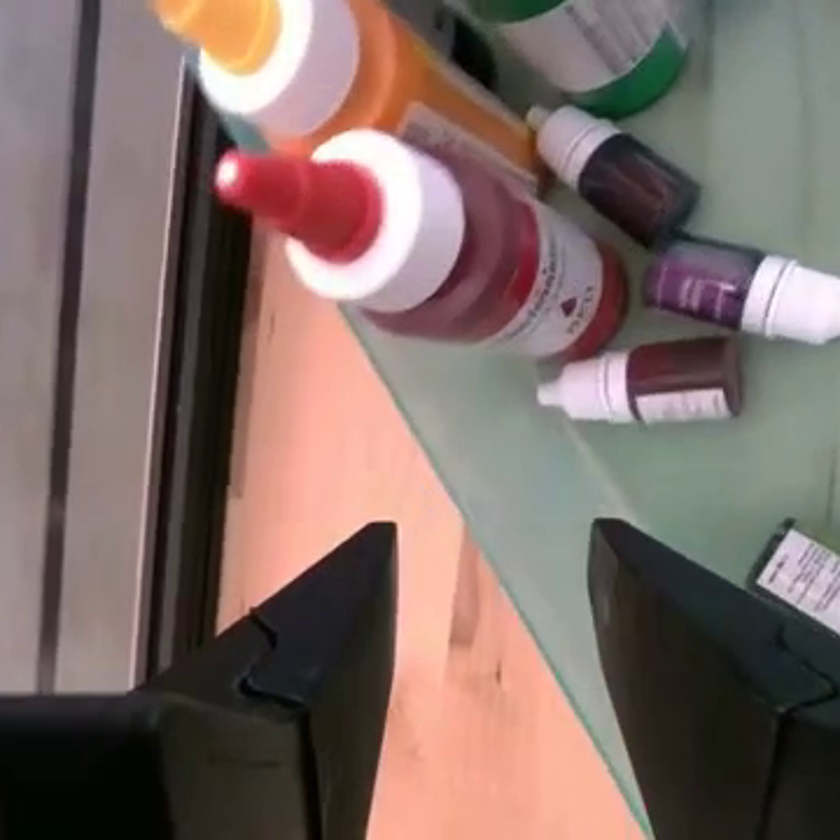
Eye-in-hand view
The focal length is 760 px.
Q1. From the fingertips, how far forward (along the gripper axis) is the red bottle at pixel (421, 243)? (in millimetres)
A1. about 23mm

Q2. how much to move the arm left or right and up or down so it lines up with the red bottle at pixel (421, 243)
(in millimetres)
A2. 12mm left and 42mm up

